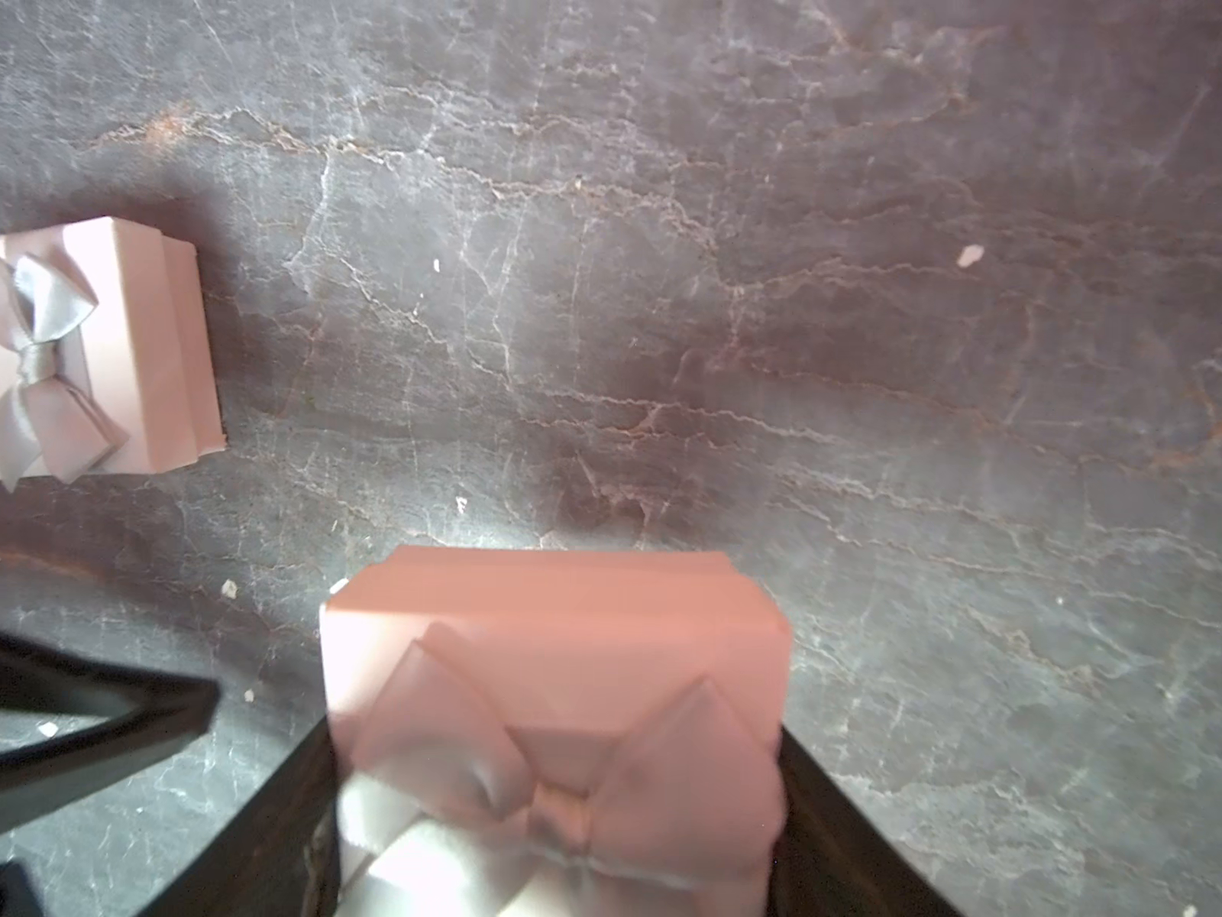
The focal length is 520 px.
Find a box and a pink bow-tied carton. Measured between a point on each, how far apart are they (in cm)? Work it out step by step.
Box: pixel (577, 641), depth ≈ 7.7 cm
Pink bow-tied carton: pixel (557, 692), depth ≈ 7.7 cm
Offset in the image plane ≈ 0.8 cm
Depth offset = 7.7 − 7.7 = 0.0 cm
Distance = √(offset in the image plane² + depth offset²) = √(0.8² + 0.0²) = 0.8 cm
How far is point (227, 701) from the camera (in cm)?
21.7
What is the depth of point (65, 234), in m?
0.155
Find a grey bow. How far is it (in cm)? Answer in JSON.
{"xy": [27, 307], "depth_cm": 15.4}
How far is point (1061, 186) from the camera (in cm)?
15.4
